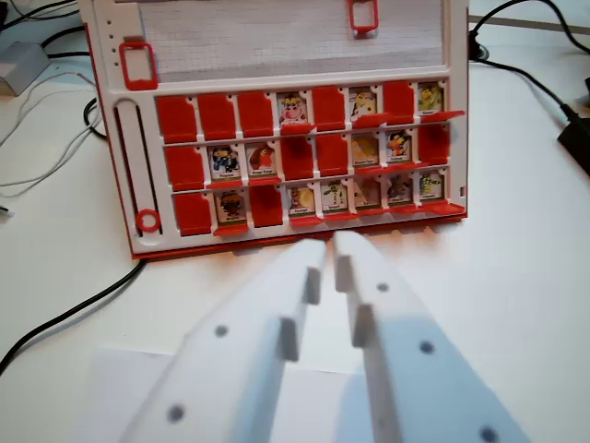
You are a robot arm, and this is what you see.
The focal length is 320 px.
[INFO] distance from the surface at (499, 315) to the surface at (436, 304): 0.050 meters
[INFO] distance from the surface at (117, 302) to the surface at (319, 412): 0.177 meters
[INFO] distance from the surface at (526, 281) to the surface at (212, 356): 0.307 meters
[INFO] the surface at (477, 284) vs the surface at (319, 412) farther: the surface at (477, 284)
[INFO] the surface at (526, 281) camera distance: 0.277 meters
